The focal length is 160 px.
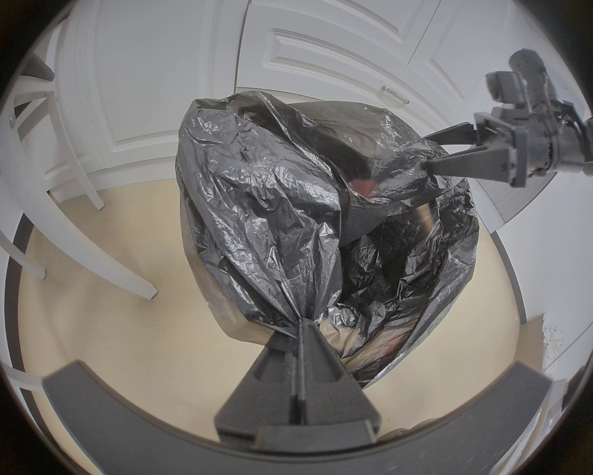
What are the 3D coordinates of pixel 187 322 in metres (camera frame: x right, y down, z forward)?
(-0.208, 0.162, 0.250)

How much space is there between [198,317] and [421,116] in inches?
32.40

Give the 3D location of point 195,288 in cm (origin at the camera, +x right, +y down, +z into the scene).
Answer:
(-20.3, 10.2, 28.6)

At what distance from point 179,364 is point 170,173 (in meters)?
0.49

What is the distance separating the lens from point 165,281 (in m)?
0.27

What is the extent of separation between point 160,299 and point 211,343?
0.14 m

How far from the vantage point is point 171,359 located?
204mm

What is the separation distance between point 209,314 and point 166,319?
0.296 feet

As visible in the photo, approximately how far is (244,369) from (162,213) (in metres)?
0.42

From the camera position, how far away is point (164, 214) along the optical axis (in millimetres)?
345

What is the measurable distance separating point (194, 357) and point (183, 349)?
2.5cm

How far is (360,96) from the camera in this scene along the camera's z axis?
30.9cm

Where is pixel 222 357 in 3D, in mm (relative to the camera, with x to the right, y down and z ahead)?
(-135, 221, 236)

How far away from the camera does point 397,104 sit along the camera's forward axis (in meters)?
0.33

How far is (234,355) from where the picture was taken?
0.24 metres

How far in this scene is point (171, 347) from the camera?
0.21 m

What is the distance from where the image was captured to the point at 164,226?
330 millimetres

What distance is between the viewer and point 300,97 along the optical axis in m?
0.30
